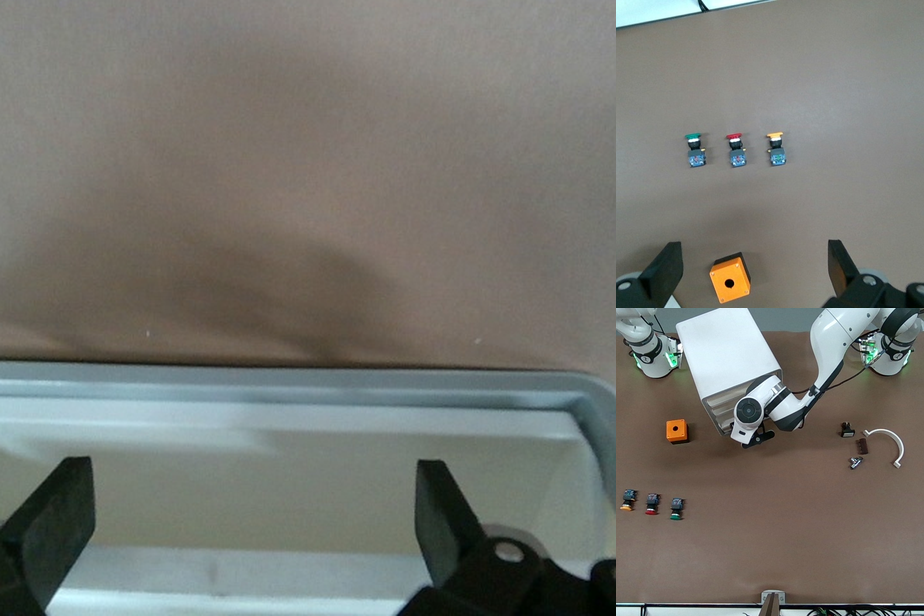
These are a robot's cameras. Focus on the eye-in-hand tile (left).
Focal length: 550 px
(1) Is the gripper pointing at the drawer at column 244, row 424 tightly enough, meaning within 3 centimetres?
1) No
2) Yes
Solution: 2
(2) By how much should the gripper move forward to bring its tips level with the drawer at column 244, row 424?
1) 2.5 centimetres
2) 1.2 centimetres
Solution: 1
